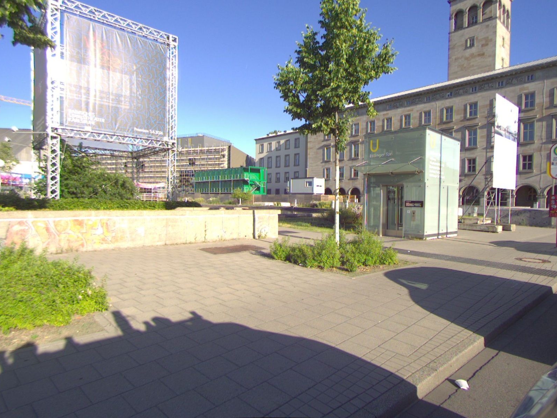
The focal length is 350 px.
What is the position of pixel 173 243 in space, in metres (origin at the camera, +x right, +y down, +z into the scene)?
(-2.89, 0.92, 9.46)

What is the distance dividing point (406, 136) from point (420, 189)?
7.08ft

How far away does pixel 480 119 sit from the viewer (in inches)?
2066

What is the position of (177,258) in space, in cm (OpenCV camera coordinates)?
(-220, 103, 749)

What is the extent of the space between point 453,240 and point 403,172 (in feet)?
10.2

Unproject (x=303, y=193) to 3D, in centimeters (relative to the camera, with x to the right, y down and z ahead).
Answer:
(448, -265, 6248)

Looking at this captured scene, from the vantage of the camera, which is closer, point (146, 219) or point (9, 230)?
point (9, 230)

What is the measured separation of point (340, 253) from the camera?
295 inches

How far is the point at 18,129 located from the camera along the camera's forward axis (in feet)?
43.4

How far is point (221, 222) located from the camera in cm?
1061

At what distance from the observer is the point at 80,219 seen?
8.01m

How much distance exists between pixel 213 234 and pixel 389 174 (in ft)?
26.3

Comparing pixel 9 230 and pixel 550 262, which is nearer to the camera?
pixel 9 230

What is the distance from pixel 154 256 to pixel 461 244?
10.0m

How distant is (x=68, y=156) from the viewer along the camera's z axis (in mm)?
15499

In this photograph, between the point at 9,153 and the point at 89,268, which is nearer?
the point at 89,268

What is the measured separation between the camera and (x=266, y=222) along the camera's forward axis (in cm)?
1185

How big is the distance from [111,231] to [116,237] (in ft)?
0.60

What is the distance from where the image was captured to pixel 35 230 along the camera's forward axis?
7438mm

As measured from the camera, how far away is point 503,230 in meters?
18.2

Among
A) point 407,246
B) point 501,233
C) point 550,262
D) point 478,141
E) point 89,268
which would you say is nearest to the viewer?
point 89,268

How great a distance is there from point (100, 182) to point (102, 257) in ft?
28.7

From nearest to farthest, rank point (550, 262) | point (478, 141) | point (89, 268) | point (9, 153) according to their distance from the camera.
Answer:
point (89, 268) → point (550, 262) → point (478, 141) → point (9, 153)
